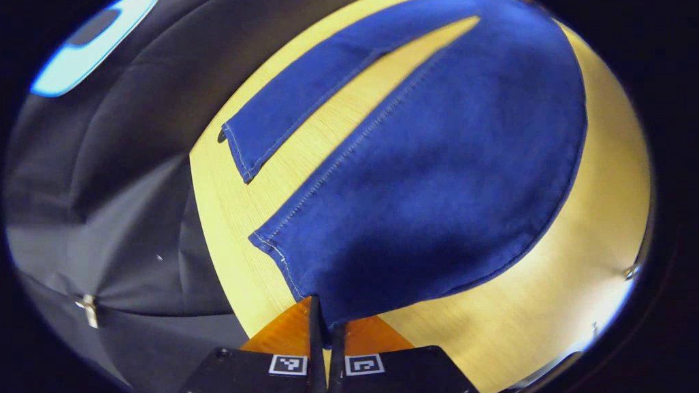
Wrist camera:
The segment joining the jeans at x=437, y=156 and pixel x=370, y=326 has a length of thirteen centimetres.
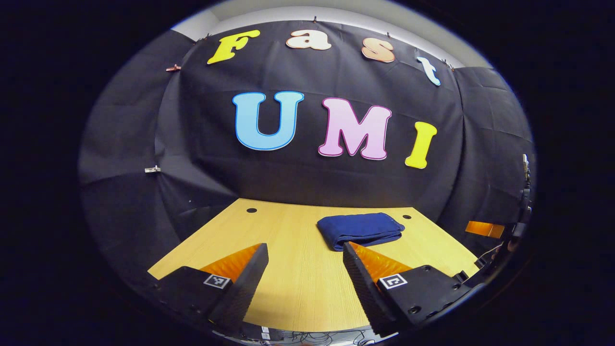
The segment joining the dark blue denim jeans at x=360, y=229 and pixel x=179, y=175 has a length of ninety-nine centimetres.
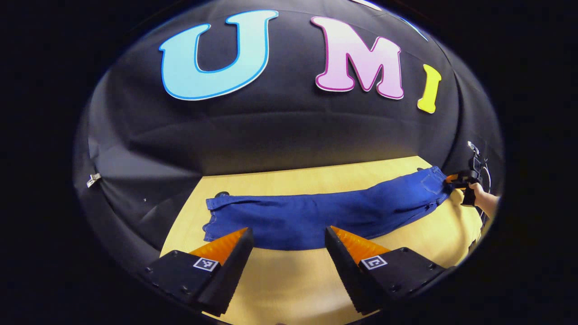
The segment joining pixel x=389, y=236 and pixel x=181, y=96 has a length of sixty-seven centimetres.
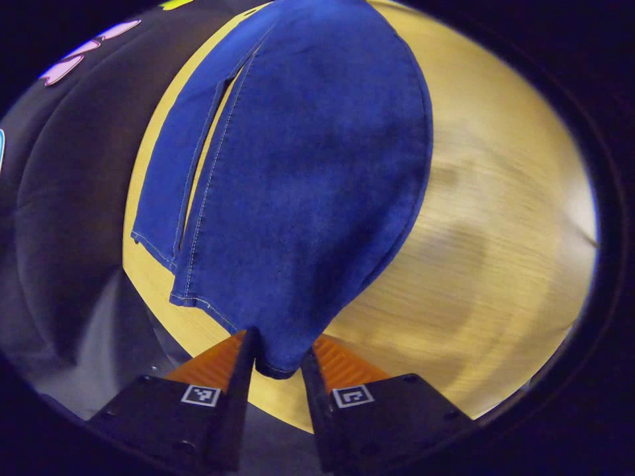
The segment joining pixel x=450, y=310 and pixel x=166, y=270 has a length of thirty-two centimetres.
